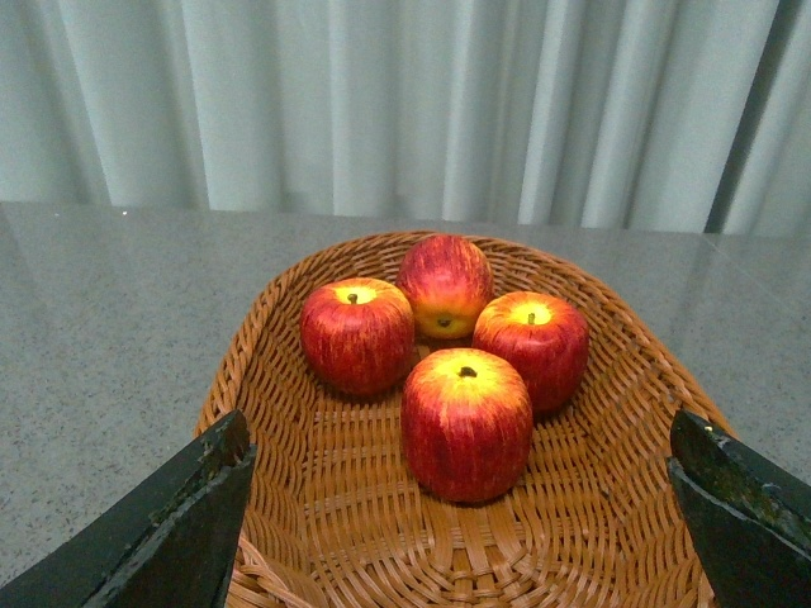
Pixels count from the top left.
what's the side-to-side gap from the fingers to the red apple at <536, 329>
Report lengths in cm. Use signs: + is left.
-6.5
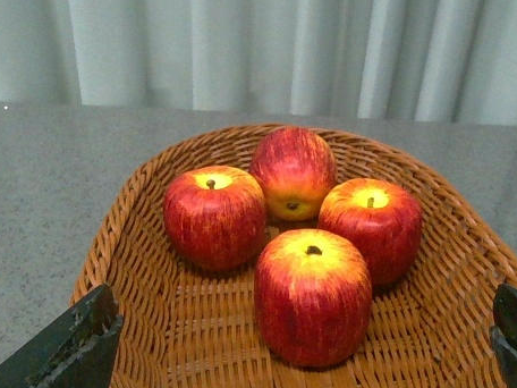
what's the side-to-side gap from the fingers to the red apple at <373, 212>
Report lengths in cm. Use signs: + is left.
-6.5
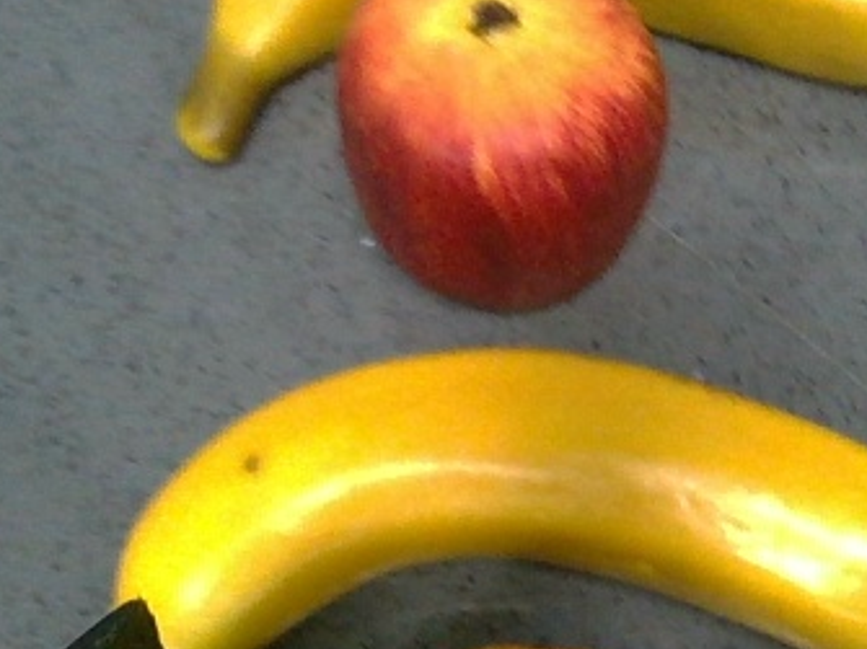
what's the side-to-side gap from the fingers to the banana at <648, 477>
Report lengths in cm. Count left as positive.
-2.0
